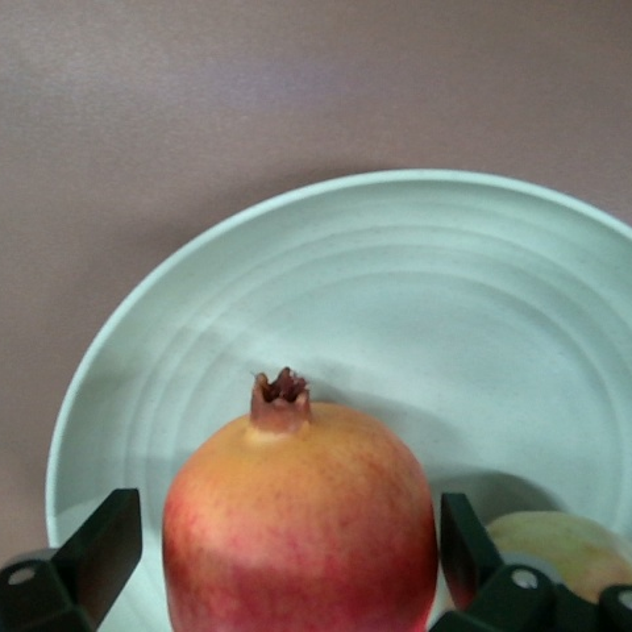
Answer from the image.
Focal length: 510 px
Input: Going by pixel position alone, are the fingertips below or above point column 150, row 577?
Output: Above.
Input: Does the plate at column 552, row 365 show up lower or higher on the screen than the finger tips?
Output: Higher.
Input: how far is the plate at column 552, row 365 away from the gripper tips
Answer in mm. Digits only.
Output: 97
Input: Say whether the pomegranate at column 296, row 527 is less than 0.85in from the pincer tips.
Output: No.
